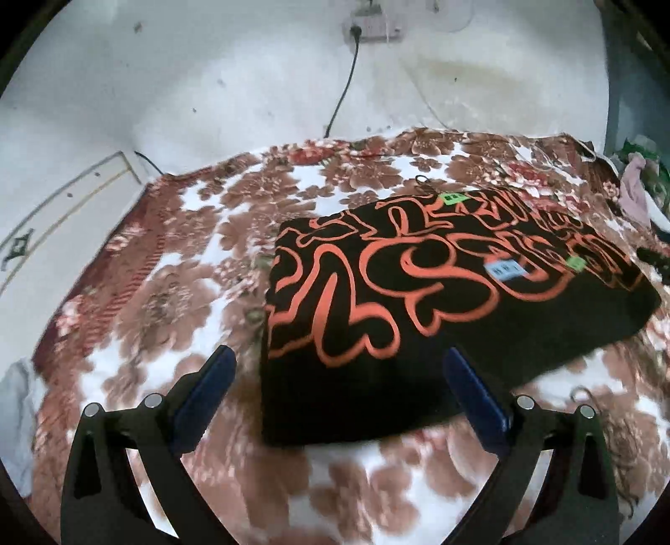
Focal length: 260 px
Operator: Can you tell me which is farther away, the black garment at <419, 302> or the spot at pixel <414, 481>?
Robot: Comparing the black garment at <419, 302> with the spot at pixel <414, 481>, the object at greater depth is the black garment at <419, 302>.
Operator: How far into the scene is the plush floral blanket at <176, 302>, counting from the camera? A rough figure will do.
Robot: The camera is separated from the plush floral blanket at <176, 302> by 33 centimetres.
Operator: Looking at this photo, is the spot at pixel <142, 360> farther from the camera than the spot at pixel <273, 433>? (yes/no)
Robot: Yes.
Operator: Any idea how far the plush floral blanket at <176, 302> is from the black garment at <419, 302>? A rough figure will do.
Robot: A straight line from the plush floral blanket at <176, 302> to the black garment at <419, 302> would be 33 centimetres long.
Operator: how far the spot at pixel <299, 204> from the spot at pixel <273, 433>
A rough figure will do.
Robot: The estimated distance from the spot at pixel <273, 433> to the spot at pixel <299, 204> is 45 centimetres.
